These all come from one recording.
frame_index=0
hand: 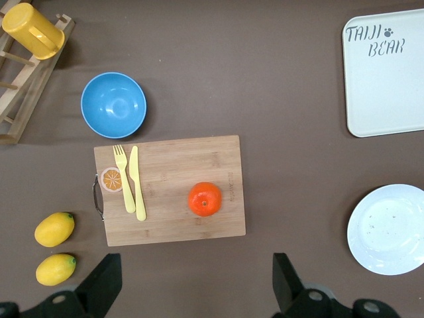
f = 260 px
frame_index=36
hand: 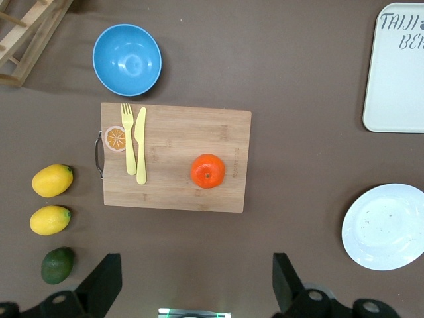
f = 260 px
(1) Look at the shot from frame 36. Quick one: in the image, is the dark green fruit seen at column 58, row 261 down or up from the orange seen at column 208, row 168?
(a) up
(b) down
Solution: (b) down
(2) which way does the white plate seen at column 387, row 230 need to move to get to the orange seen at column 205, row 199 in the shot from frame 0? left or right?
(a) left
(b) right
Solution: (a) left
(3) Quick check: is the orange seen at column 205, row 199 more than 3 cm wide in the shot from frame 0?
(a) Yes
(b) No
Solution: (a) Yes
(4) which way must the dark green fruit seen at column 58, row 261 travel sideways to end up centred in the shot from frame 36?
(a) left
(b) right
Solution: (b) right
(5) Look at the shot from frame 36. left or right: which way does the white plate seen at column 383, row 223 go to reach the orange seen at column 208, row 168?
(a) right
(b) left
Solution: (b) left
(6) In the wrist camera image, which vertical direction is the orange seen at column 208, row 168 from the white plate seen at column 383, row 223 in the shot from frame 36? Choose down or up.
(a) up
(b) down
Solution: (a) up
